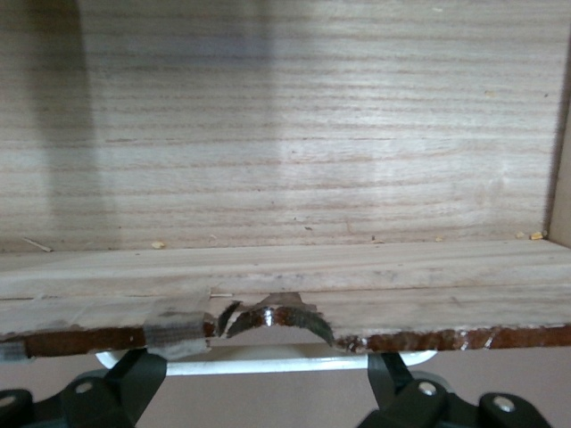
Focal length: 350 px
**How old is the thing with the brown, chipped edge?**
I can't tell its age from a photo.

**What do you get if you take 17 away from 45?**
Taking 17 away from 45 leaves 28.

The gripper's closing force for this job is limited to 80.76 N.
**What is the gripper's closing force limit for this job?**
80.76 N

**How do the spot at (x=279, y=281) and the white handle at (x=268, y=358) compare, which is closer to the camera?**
spot at (x=279, y=281)

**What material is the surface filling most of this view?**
Pale wood with visible grain

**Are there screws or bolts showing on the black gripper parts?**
Yes, there are

